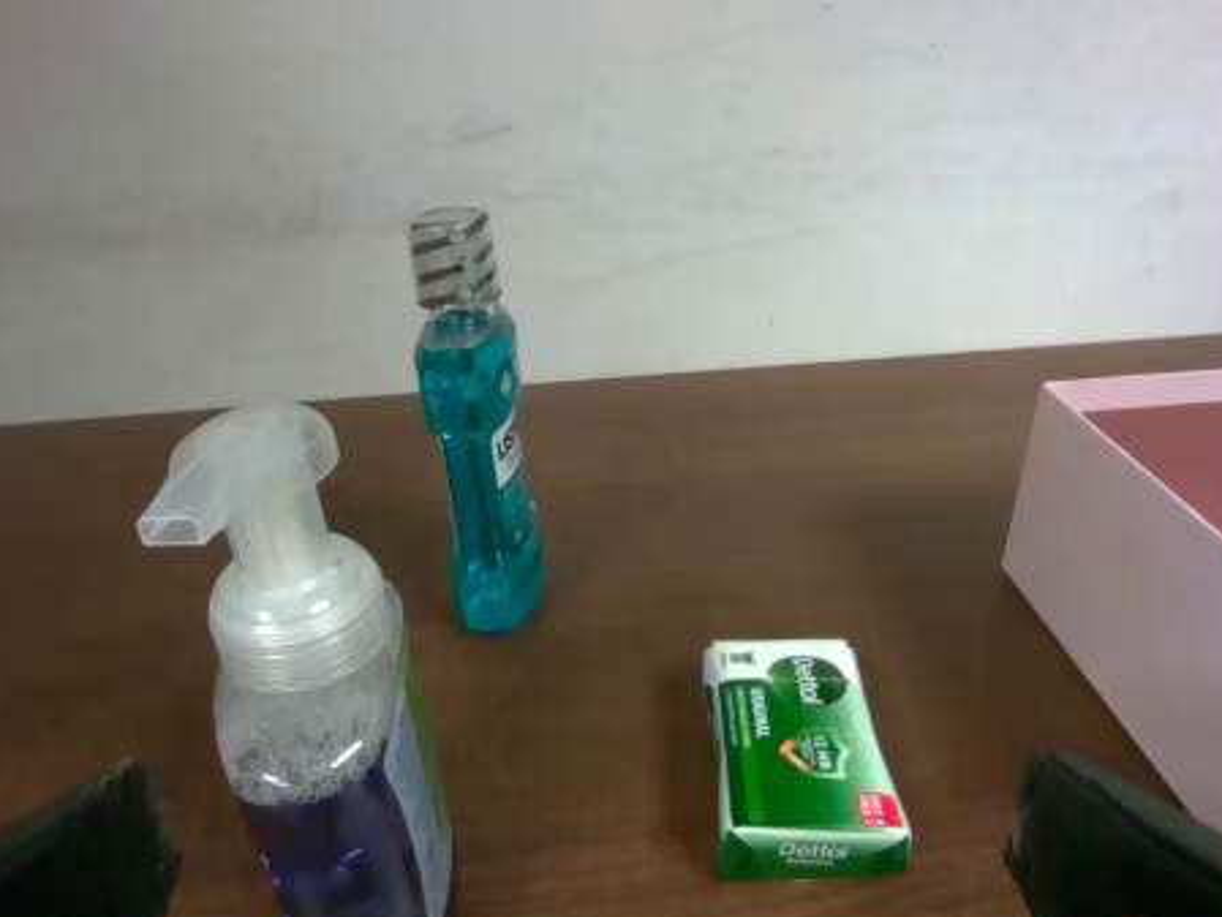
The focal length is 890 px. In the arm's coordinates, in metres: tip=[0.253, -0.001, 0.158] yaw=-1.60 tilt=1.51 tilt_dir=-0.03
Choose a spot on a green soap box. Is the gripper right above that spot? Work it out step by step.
Green soap box: pixel (804, 757)
Spot straight below the gripper: below the picture
Gap right in the picture ~ 0.057 m
Gap up in the picture ~ 0.136 m
Picture right, in the arm's axes = (cos(yaw), sin(yaw)) = (cos(-1.60), sin(-1.60)) = (-0.029, -1.000)
Picture up, in the arm's axes = (-sin(yaw), cos(yaw)) = (1.000, -0.029)
Move = gap right * picture right + gap up * picture up = 0.057 * (-0.029, -1.000) + 0.136 * (1.000, -0.029) = (0.134, -0.061) m
New position = tip + move = (0.253, -0.001) + (0.134, -0.061) = (0.387, -0.062) m
Length of the move = sqrt(0.134**2 + (-0.061)**2) = 0.147 m
Lined up (within 0.02 m)? 0.147 >= 0.02, so no
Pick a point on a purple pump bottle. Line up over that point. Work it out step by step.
Purple pump bottle: pixel (314, 736)
Spot straight below the gripper: below the picture
Gap right in the picture ~ -0.065 m
Gap up in the picture ~ 0.073 m
Picture right, in the arm's axes = (cos(yaw), sin(yaw)) = (cos(-1.60), sin(-1.60)) = (-0.029, -1.000)
Picture up, in the arm's axes = (-sin(yaw), cos(yaw)) = (1.000, -0.029)
Move = gap right * picture right + gap up * picture up = -0.065 * (-0.029, -1.000) + 0.073 * (1.000, -0.029) = (0.075, 0.063) m
New position = tip + move = (0.253, -0.001) + (0.075, 0.063) = (0.328, 0.062) m
Length of the move = sqrt(0.075**2 + 0.063**2) = 0.098 m
Lined up to begin with (within 0.02 m)? 0.098 >= 0.02, so no
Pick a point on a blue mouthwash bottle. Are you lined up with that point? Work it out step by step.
Blue mouthwash bottle: pixel (485, 436)
Spot straight below the gripper: below the picture
Gap right in the picture ~ -0.049 m
Gap up in the picture ~ 0.244 m
Picture right, in the arm's axes = (cos(yaw), sin(yaw)) = (cos(-1.60), sin(-1.60)) = (-0.029, -1.000)
Picture up, in the arm's axes = (-sin(yaw), cos(yaw)) = (1.000, -0.029)
Move = gap right * picture right + gap up * picture up = -0.049 * (-0.029, -1.000) + 0.244 * (1.000, -0.029) = (0.245, 0.042) m
New position = tip + move = (0.253, -0.001) + (0.245, 0.042) = (0.498, 0.041) m
Length of the move = sqrt(0.245**2 + 0.042**2) = 0.249 m
Lined up (within 0.02 m)? 0.249 >= 0.02, so no
